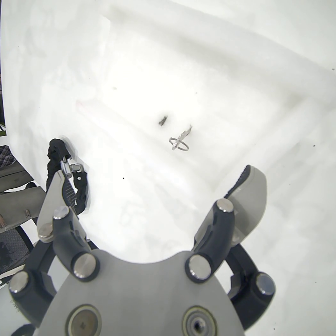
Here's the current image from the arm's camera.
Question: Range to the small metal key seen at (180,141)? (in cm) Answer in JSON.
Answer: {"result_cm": 20.2}

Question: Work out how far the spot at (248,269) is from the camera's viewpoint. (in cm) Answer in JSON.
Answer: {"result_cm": 8.1}

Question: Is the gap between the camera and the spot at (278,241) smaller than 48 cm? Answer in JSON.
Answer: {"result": true}

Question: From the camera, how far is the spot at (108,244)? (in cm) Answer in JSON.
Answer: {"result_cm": 39.6}

